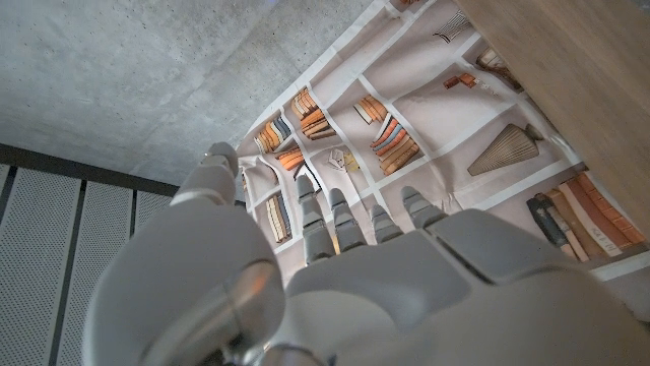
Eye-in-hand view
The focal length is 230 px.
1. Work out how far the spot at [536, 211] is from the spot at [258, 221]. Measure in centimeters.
75.9 cm
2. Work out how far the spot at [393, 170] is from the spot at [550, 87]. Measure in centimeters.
31.4 cm
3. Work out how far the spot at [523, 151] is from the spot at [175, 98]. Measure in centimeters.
112.7 cm
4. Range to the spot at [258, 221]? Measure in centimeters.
83.3 cm
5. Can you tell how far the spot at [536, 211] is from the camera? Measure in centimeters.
43.1 cm
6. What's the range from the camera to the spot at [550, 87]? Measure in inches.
16.1 in
